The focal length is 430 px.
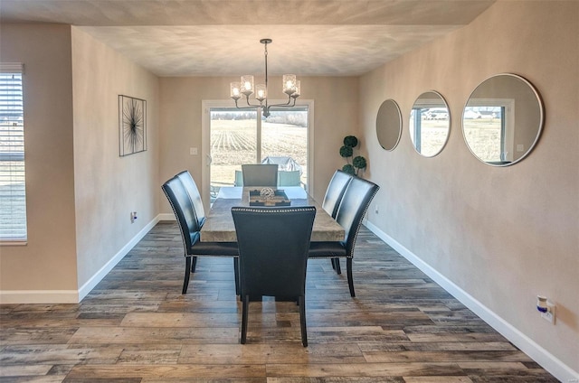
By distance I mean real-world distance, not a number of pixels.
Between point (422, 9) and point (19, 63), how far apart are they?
2.99 m

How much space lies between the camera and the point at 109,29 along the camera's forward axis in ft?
11.6

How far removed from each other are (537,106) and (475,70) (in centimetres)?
84

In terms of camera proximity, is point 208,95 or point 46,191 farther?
point 208,95

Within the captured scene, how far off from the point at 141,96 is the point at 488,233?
4.40m

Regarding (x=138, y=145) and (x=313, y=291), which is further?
(x=138, y=145)

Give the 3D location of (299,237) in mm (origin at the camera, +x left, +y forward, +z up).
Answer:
(-64, 2664, -280)

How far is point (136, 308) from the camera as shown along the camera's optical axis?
11.1 ft

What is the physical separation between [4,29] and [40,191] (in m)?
1.26

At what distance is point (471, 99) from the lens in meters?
3.31

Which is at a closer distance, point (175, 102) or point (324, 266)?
point (324, 266)

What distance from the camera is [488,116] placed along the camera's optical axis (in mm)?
3100

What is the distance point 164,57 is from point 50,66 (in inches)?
66.1

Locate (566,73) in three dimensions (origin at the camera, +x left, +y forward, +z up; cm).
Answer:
(-150, 235, 64)

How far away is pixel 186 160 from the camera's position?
668 cm

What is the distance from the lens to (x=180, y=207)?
3510mm

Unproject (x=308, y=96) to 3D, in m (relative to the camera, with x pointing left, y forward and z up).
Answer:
(-0.29, 6.59, 1.45)

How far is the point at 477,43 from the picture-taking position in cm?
326

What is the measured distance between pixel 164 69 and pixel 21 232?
9.88 feet

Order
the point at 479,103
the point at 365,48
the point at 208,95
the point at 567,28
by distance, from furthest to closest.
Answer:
the point at 208,95
the point at 365,48
the point at 479,103
the point at 567,28

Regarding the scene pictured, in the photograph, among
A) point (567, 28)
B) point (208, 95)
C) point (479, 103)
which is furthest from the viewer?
point (208, 95)

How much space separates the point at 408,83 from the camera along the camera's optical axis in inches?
185

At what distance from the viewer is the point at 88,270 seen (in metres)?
3.75
